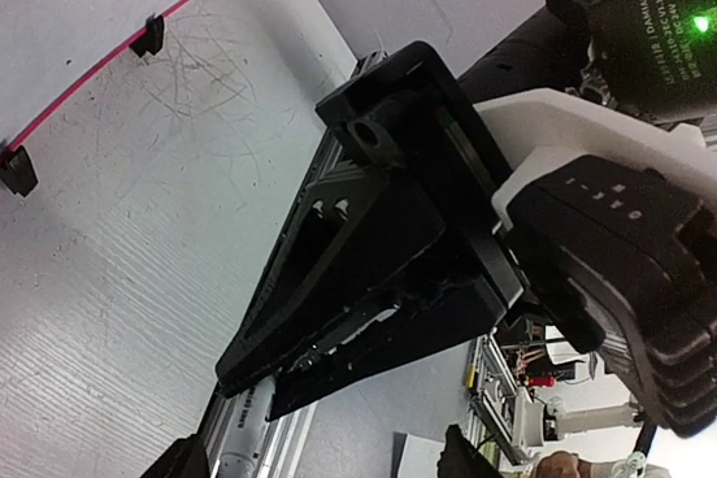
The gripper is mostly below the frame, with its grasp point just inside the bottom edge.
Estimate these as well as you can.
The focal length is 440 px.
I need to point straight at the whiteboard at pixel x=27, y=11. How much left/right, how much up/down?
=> left by 14 cm / up by 11 cm
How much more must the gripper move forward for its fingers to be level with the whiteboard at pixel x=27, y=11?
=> 13 cm
